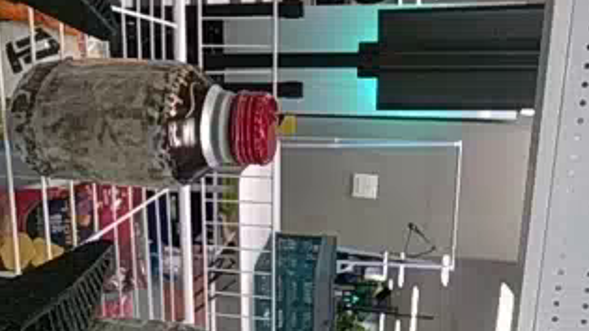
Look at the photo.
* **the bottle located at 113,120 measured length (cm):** 13.4
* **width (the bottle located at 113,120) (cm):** 6.1
